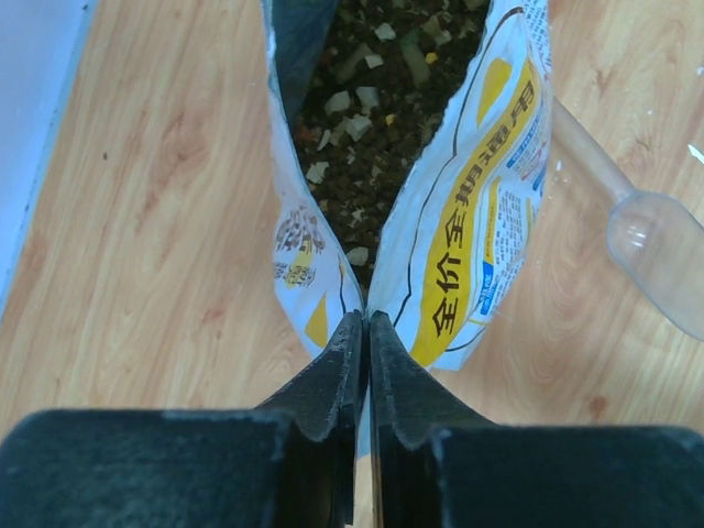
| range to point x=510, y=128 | 176 mm |
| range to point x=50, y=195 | 519 mm |
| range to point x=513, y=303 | 393 mm |
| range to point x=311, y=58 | 291 mm |
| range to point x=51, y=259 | 518 mm |
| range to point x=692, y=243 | 356 mm |
